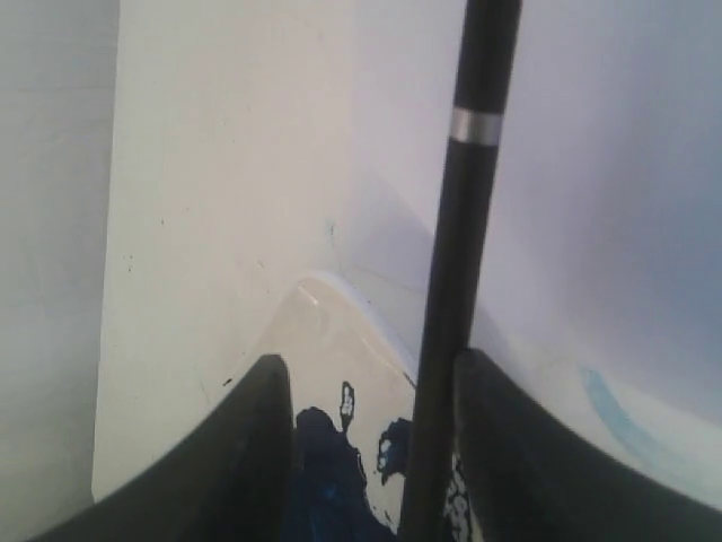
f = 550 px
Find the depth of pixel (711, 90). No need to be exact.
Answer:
4in
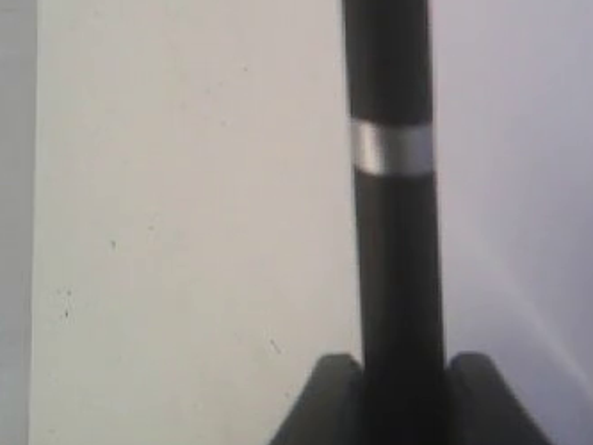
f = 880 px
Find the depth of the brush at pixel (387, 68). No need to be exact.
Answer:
4in
